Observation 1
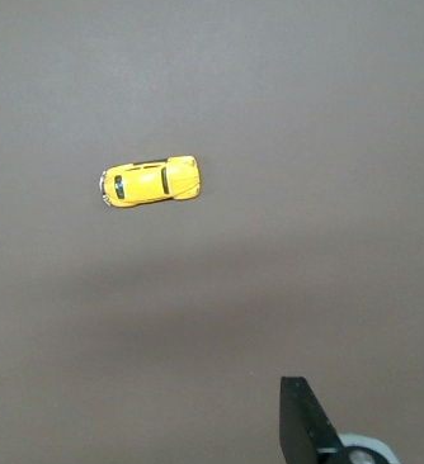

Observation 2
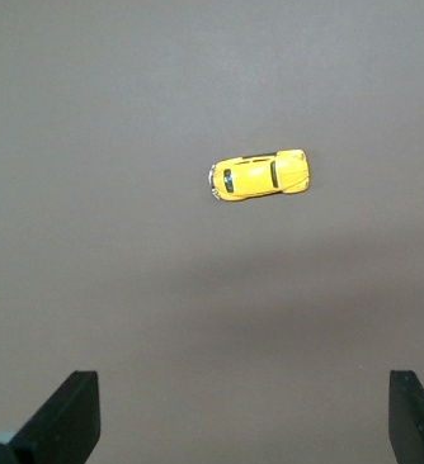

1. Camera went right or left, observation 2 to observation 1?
Right
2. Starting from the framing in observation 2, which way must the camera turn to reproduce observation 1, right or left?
Right
